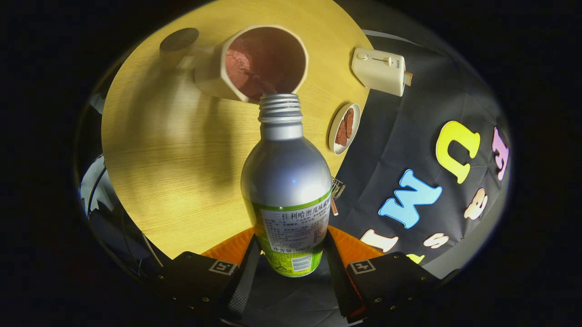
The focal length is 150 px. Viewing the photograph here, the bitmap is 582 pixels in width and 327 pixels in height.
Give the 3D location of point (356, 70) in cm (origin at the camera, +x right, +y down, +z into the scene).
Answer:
(19.3, -35.3, 33.0)

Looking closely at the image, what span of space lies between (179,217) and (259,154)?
24.3 cm

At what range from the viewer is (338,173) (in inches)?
33.20

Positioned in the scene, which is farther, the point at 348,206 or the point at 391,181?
the point at 348,206

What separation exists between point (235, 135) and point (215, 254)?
192 mm

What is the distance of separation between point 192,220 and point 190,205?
0.141 ft

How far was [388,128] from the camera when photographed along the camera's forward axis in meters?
0.65

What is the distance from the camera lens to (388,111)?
61.9 centimetres

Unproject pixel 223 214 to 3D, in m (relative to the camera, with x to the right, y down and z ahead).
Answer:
(-0.148, 0.108, 0.275)

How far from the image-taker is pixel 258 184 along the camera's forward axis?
3.20 inches

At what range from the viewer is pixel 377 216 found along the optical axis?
741mm

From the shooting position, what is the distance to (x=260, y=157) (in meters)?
0.08

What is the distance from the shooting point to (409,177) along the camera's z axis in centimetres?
61.8

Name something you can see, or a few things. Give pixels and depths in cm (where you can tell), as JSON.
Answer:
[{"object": "cream cup", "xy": [255, 63], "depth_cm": 14.7}, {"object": "small white dish", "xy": [343, 127], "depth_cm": 45.5}, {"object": "yellow wooden table", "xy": [173, 150], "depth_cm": 15.1}, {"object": "cream toaster", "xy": [380, 70], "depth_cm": 27.7}, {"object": "fork", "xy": [337, 193]}, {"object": "dark round coaster", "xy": [178, 39]}]

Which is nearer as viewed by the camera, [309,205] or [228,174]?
[309,205]

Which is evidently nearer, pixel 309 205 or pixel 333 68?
pixel 309 205

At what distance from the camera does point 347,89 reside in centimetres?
39.0

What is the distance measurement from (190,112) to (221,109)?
0.05m
